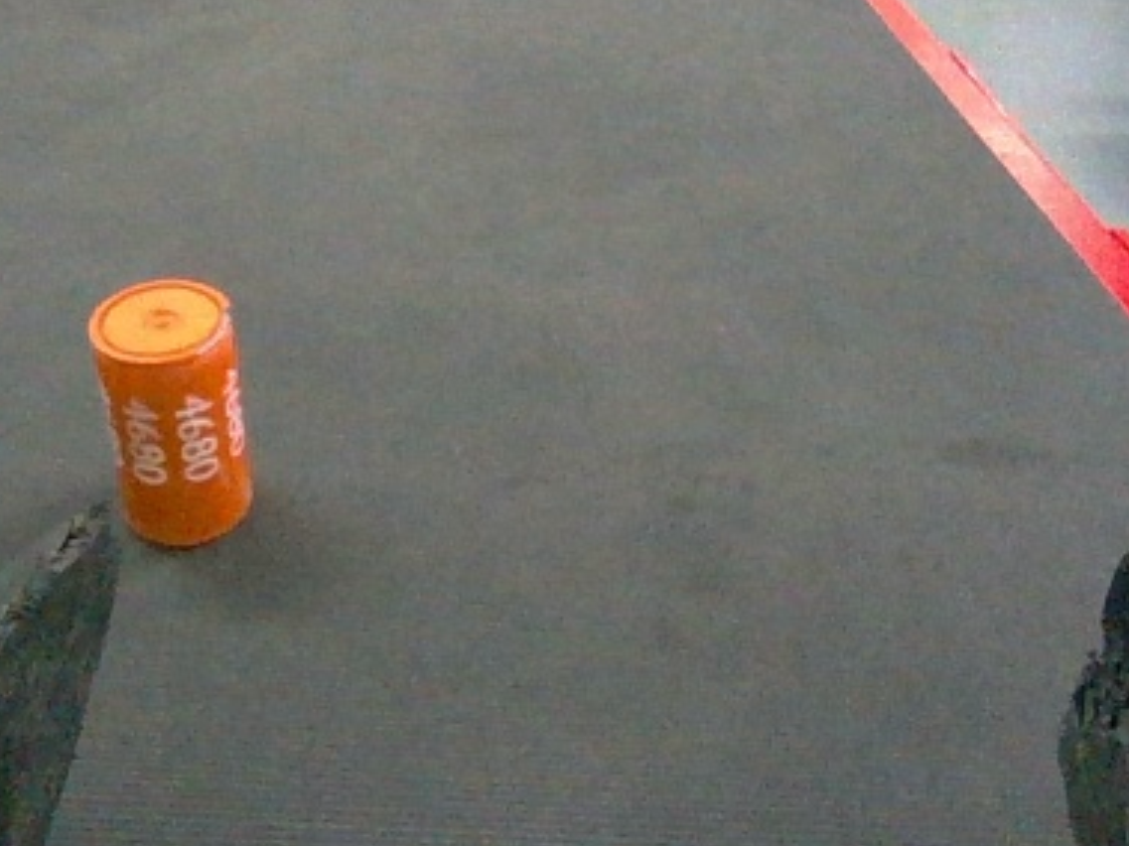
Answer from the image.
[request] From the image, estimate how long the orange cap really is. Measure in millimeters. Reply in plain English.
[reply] About 92 mm, I think.
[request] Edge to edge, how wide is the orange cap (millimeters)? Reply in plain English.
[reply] 41 mm or so.
